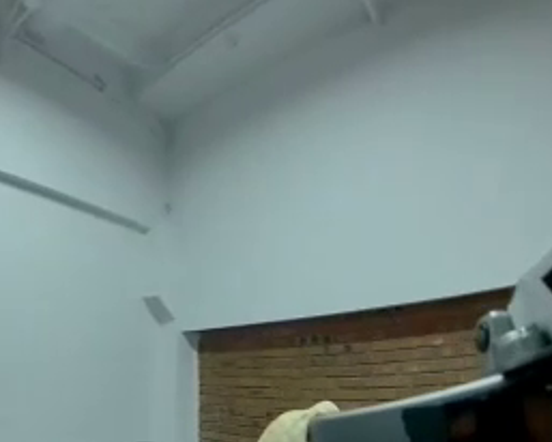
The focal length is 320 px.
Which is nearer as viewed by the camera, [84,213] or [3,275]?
[3,275]

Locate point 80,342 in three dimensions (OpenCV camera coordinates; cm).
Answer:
(-92.5, 58.1, 130.3)

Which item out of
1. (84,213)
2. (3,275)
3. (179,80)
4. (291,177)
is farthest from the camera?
(179,80)

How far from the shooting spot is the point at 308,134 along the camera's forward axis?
6.272ft

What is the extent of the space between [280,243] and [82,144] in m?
1.251

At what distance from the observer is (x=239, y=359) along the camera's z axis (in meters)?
1.774

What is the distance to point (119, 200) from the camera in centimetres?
180.9

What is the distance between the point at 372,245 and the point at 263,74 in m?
1.326

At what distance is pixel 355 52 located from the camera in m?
1.941

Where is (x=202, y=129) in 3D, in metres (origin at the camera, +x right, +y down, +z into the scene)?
(-0.475, -0.651, 2.303)

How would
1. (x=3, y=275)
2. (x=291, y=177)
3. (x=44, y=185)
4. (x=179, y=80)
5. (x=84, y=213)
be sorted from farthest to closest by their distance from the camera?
(x=179, y=80) > (x=291, y=177) > (x=84, y=213) > (x=44, y=185) > (x=3, y=275)

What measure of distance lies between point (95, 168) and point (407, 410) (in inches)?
76.93

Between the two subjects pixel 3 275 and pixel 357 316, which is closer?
pixel 3 275

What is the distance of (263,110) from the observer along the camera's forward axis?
211.2 centimetres

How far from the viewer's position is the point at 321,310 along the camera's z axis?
1564mm

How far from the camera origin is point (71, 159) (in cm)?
157.9

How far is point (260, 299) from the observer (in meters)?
1.706

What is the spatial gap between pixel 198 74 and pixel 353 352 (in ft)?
6.145

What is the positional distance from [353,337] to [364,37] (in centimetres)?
162.5

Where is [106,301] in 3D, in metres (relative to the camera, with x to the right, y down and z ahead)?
(-0.884, 0.414, 1.531)

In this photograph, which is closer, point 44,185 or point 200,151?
point 44,185

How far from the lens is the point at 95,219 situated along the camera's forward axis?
1641 mm

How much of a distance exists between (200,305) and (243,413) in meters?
0.674
